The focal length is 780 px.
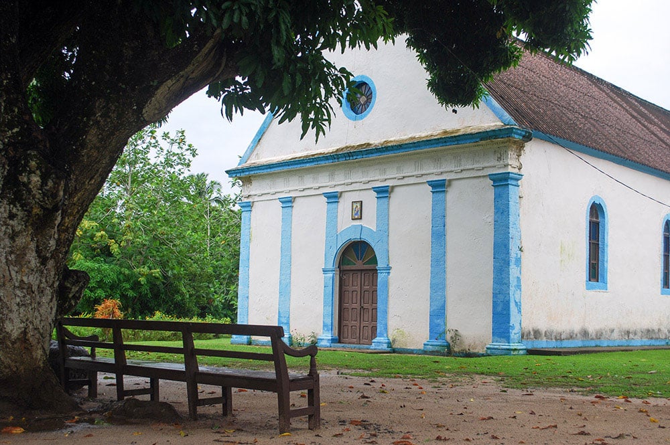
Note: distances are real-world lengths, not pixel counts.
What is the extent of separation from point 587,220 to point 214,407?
13820 millimetres

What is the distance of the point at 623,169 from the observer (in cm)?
2127

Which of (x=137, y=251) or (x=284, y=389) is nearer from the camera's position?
(x=284, y=389)

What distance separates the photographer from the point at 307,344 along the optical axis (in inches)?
804

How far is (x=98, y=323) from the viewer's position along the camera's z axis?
8.45 m

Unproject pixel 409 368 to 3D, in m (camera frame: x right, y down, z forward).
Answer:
(1.28, 2.53, 13.48)

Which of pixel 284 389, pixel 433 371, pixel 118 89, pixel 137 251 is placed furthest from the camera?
pixel 137 251

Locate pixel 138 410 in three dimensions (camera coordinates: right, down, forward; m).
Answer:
(-1.83, 1.75, 7.23)

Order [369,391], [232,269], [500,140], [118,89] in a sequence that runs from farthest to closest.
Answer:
[232,269] > [500,140] > [369,391] > [118,89]

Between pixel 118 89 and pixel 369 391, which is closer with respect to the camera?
pixel 118 89

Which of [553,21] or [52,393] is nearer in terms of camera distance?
[52,393]

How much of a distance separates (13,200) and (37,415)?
1.97 meters

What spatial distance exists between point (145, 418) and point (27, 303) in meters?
1.55

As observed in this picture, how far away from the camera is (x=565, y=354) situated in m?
16.9

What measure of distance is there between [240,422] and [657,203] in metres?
18.9

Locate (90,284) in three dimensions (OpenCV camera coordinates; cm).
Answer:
(-830, 210, 2641)

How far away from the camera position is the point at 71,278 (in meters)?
8.41

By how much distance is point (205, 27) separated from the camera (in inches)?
308

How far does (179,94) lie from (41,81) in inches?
90.9

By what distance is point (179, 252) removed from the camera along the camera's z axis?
29484mm

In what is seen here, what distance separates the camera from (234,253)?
36125 mm

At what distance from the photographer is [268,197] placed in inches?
889

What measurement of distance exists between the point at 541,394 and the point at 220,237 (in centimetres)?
2816
